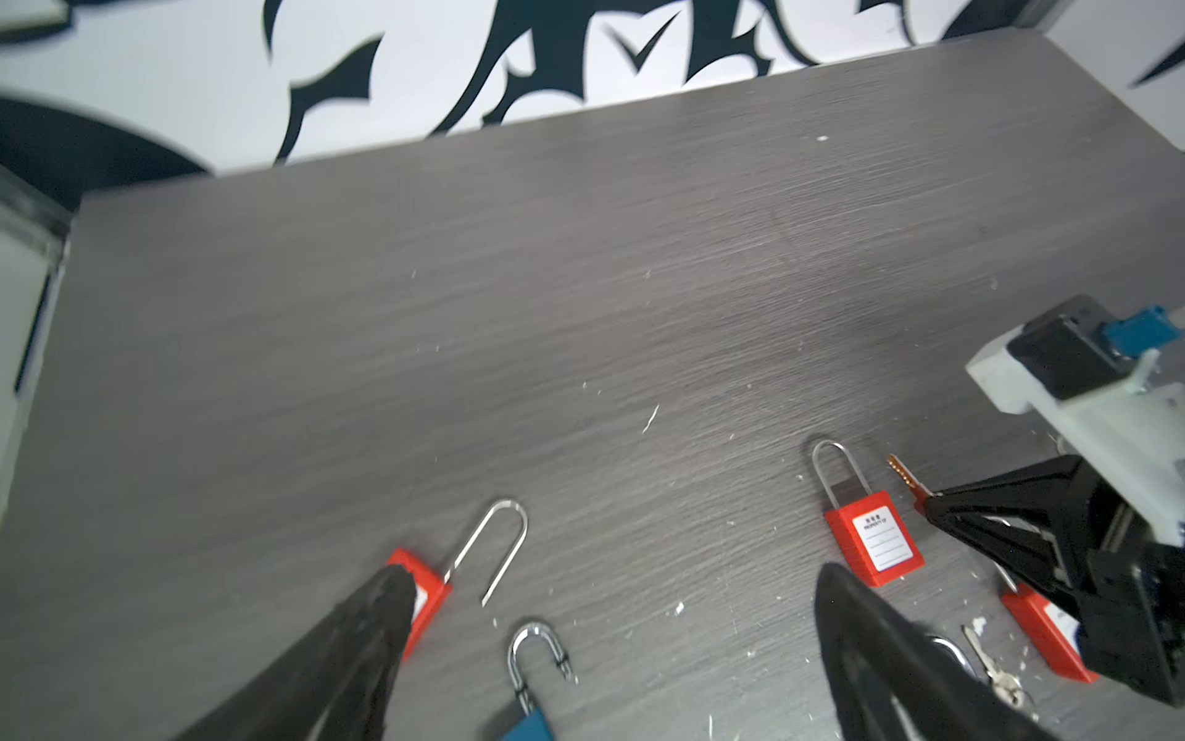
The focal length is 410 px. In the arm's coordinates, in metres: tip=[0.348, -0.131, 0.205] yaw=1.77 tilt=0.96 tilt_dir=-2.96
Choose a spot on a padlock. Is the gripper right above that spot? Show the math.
Padlock: pixel (882, 554)
Where the gripper would land: (595, 593)
Gap right in the image: about 0.181 m
Gap up in the image: about 0.018 m
Image right, in the arm's axes = (cos(yaw), sin(yaw)) = (cos(1.77), sin(1.77)) = (-0.198, 0.980)
Image up, in the arm's axes = (-sin(yaw), cos(yaw)) = (-0.980, -0.198)
Move = gap right * image right + gap up * image up = 0.181 * (-0.198, 0.980) + 0.018 * (-0.980, -0.198) = (-0.053, 0.174) m
New position = tip + move = (0.348, -0.131) + (-0.053, 0.174) = (0.295, 0.043) m
Length of the move = sqrt((-0.053)^2 + 0.174^2) = 0.182 m
Lined up (within 0.02 m)? 0.182 >= 0.02, so no
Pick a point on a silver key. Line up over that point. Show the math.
Silver key: pixel (1002, 677)
Where the gripper would land: (595, 593)
Gap right in the image: about 0.249 m
Gap up in the image: about -0.046 m
Image right, in the arm's axes = (cos(yaw), sin(yaw)) = (cos(1.77), sin(1.77)) = (-0.198, 0.980)
Image up, in the arm's axes = (-sin(yaw), cos(yaw)) = (-0.980, -0.198)
Move = gap right * image right + gap up * image up = 0.249 * (-0.198, 0.980) + (-0.046) * (-0.980, -0.198) = (-0.004, 0.253) m
New position = tip + move = (0.348, -0.131) + (-0.004, 0.253) = (0.344, 0.122) m
Length of the move = sqrt((-0.004)^2 + 0.253^2) = 0.253 m
Lined up already (within 0.02 m)? 0.253 >= 0.02, so no
